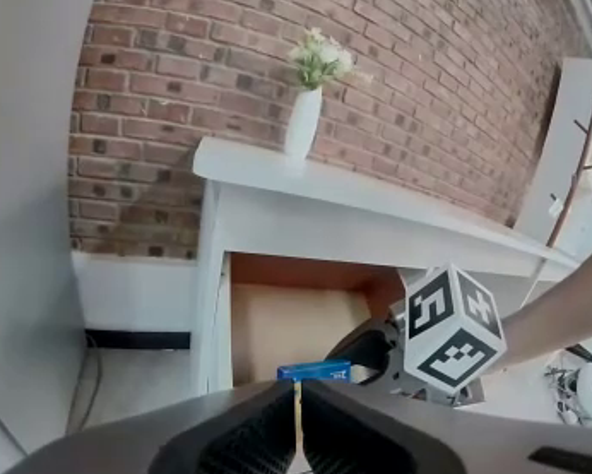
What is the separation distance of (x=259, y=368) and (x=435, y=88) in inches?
42.98

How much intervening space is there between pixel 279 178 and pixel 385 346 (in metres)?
0.22

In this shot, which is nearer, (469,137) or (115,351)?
(115,351)

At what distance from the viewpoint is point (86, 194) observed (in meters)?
0.60

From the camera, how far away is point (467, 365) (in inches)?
6.93

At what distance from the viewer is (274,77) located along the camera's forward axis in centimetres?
66.9

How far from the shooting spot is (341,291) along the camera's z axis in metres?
0.47

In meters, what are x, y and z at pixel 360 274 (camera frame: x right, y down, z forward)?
(0.114, 0.067, 0.449)

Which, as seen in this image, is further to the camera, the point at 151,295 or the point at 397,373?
the point at 151,295

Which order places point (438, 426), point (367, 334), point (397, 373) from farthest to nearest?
point (367, 334) → point (397, 373) → point (438, 426)

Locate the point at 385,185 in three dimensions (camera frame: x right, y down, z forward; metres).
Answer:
(0.337, -0.196, 0.940)

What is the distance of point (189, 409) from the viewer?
0.07 m

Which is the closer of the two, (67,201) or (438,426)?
(438,426)

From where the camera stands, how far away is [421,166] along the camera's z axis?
98.1cm

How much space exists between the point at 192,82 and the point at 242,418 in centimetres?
74.9

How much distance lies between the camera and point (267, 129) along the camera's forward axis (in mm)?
724

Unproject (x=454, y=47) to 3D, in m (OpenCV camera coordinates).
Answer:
(0.616, -0.758, 0.805)

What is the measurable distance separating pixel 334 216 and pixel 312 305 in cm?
21.2

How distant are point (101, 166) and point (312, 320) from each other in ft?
2.19

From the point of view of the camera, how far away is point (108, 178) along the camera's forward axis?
616 millimetres

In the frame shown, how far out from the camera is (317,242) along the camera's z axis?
278mm

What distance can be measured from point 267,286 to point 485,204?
1394 mm

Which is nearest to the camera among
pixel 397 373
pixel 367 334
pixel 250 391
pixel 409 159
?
pixel 250 391
